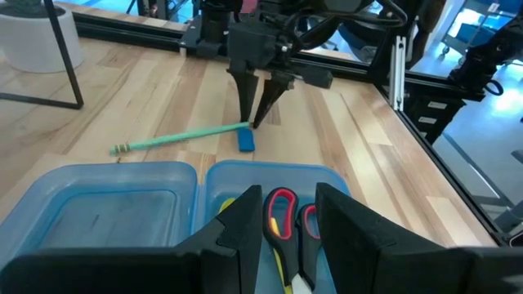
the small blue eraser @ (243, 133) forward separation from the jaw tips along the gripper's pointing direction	24.3 centimeters
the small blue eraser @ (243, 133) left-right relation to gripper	left
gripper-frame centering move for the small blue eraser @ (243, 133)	left: 3.8 centimeters and down: 4.5 centimeters
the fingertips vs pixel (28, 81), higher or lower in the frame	lower
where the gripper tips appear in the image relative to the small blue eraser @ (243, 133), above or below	below
